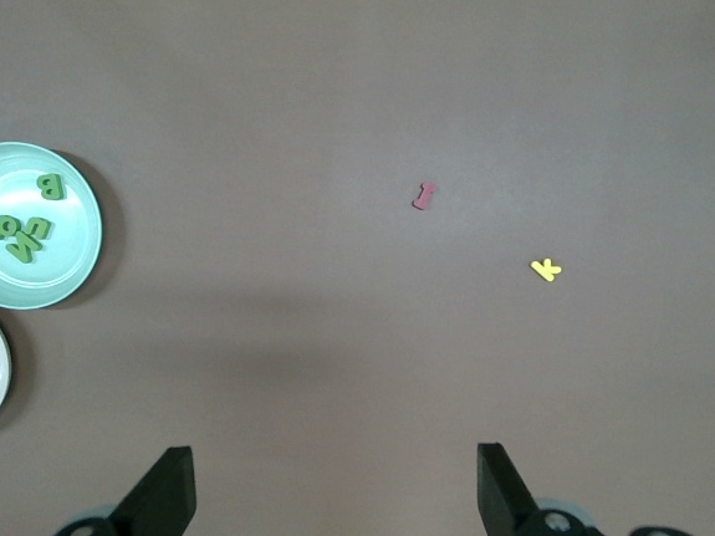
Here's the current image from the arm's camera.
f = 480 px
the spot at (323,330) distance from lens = 605 millimetres.
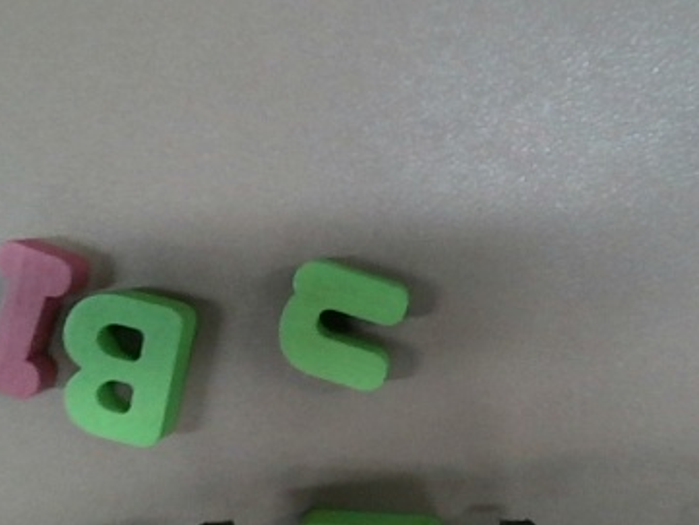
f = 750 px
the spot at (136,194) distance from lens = 164 millimetres.
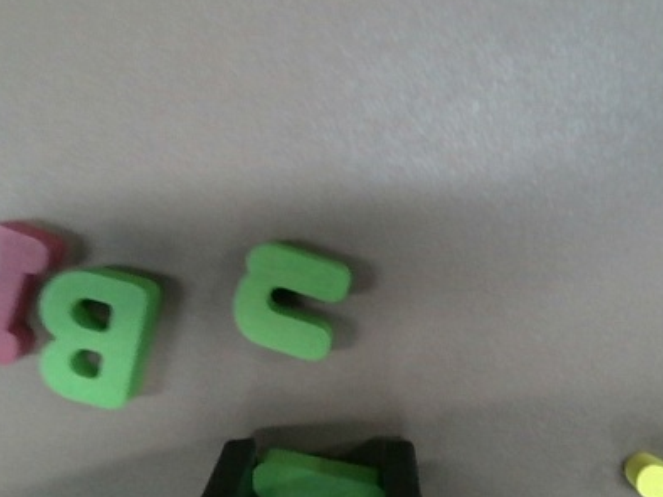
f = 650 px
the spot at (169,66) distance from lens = 153 millimetres.
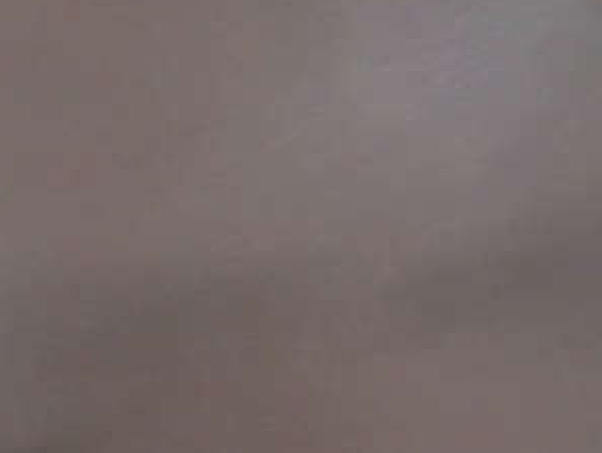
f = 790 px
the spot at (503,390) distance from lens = 305 millimetres.
